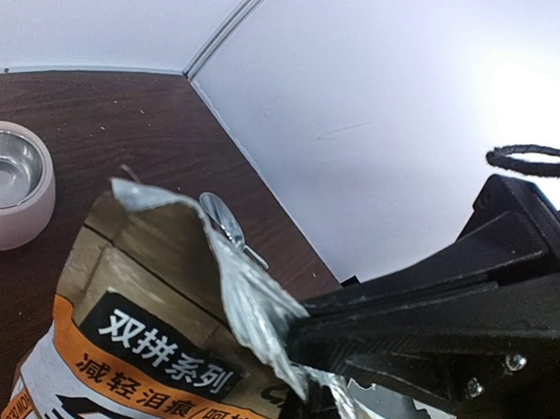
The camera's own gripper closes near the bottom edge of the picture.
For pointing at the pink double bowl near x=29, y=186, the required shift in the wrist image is up.
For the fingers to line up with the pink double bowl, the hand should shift 0.328 m to the left.
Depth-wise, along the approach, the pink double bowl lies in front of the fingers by 0.208 m.
